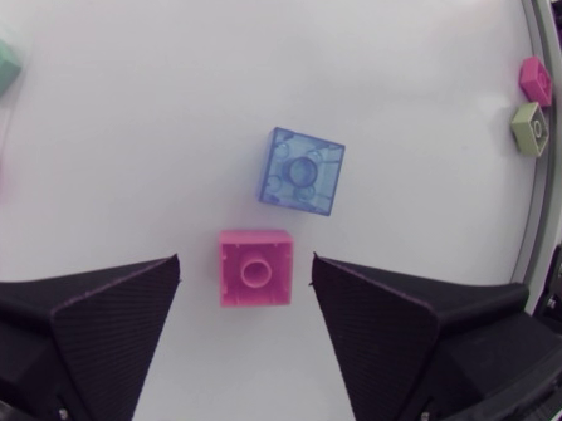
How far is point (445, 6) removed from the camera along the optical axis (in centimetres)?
14.1

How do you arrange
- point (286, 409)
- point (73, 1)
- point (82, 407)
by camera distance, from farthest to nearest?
point (286, 409) > point (73, 1) > point (82, 407)

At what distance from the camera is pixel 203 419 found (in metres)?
0.155

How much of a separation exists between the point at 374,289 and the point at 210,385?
13.7 cm

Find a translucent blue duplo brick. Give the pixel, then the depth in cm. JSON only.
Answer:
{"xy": [302, 172], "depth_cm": 11.8}

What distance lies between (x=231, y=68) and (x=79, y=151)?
3.49 inches

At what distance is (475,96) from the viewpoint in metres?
0.155

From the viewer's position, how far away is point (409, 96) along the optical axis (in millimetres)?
144

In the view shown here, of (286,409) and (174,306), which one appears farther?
(286,409)

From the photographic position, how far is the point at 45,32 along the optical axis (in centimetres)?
9.8

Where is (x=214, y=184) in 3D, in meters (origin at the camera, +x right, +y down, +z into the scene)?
(-0.031, -0.012, 0.132)

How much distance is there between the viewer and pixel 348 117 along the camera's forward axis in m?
0.139

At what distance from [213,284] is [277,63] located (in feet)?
0.383

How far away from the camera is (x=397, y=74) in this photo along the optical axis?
0.141m

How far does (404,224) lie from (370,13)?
125 millimetres

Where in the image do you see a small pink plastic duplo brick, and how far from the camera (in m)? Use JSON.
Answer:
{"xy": [257, 267], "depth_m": 0.112}

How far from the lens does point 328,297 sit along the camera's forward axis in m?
0.096

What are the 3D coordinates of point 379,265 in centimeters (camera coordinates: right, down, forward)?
(5.7, 3.2, 15.6)
